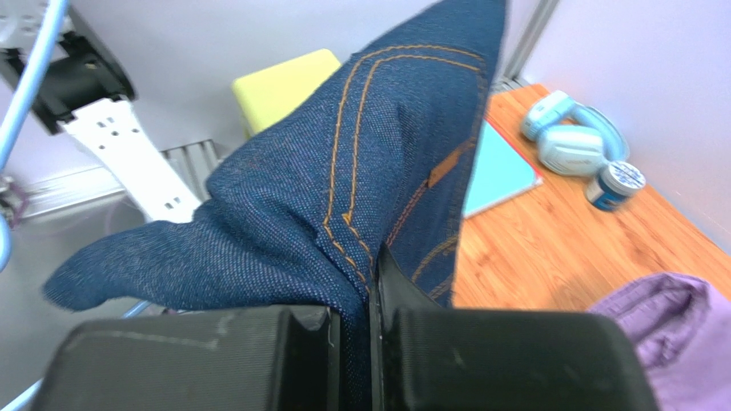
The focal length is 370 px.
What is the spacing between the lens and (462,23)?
147 millimetres

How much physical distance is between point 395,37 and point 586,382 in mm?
132

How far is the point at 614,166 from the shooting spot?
2.092 ft

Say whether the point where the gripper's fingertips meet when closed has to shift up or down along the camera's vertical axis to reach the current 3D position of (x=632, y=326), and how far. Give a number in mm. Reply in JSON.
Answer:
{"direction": "down", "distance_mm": 124}

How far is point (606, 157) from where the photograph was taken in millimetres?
720

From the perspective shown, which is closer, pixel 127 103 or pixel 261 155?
pixel 261 155

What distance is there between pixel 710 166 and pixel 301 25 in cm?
72.7

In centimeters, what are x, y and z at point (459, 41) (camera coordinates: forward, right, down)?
(14.2, 3.8, -6.3)

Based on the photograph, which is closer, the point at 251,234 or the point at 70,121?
the point at 251,234

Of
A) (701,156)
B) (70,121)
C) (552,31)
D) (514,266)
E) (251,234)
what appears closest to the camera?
(251,234)

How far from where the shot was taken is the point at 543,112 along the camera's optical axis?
2.251 feet

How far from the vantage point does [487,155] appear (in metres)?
0.687

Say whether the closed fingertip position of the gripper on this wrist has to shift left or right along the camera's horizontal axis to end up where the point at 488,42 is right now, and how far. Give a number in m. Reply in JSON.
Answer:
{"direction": "right", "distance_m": 0.053}

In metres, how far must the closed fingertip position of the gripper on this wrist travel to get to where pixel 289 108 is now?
0.349

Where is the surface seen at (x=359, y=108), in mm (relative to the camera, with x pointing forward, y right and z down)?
(113, 0, -29)

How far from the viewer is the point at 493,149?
27.42 inches

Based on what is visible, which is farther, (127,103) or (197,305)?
(127,103)

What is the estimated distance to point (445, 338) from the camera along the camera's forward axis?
33 millimetres

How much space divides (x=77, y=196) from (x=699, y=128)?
102.4 centimetres

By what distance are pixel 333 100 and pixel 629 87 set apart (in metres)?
0.809

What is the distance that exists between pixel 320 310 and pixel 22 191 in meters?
0.676

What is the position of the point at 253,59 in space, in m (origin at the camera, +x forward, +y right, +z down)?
(0.574, -0.167, -0.227)

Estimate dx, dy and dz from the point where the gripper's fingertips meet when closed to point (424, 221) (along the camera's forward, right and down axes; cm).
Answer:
(0.2, 2.6, -1.0)

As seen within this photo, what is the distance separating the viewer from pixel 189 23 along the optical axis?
49.0 cm

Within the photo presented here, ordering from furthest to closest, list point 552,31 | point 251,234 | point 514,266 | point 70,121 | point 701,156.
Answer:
1. point 552,31
2. point 701,156
3. point 514,266
4. point 70,121
5. point 251,234

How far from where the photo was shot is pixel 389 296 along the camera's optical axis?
87mm

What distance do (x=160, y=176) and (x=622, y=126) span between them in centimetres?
82.4
